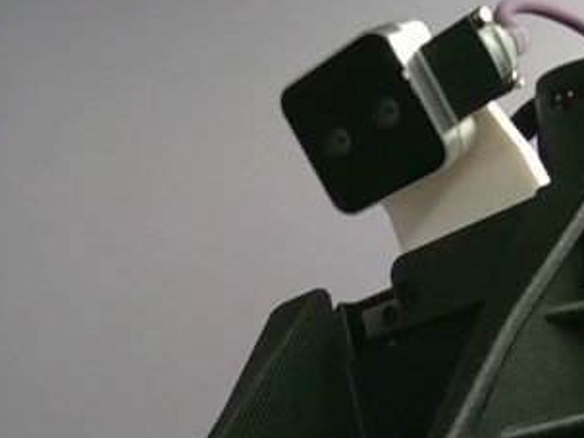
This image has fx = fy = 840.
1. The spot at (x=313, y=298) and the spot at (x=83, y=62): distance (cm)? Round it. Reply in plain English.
About 72 centimetres.
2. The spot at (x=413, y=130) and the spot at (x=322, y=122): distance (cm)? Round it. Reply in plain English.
About 3 centimetres.
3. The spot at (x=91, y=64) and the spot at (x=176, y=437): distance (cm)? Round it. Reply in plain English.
About 38 centimetres.
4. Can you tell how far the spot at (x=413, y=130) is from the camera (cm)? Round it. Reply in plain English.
22 centimetres or so.
